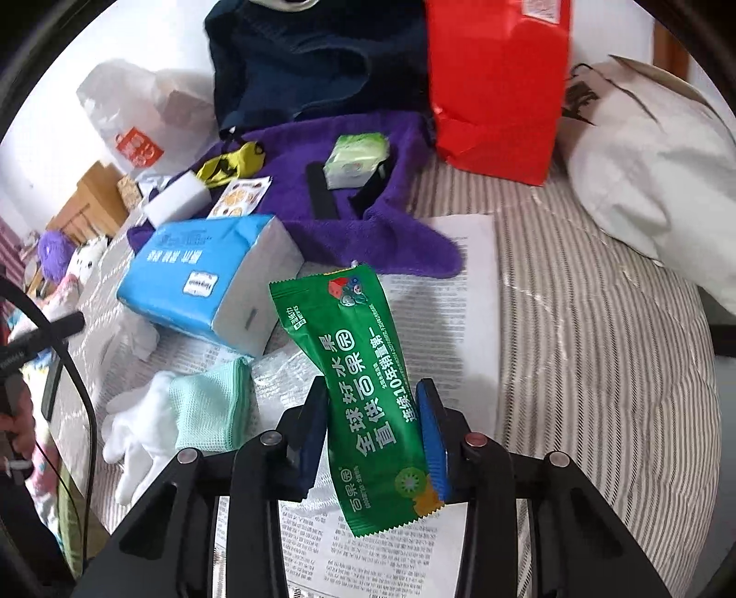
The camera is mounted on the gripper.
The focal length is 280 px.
Prompt: Which would the camera see as farther away: the small green tissue packet at (356, 158) or the blue tissue pack at (207, 272)?
Response: small green tissue packet

Prompt: Which would the camera see as farther away: the newspaper at (465, 285) or the green snack packet at (363, 391)?
Response: newspaper

Prompt: Which would the camera see as farther away: the purple towel at (414, 248) or the mint cloth at (209, 405)?
Response: purple towel

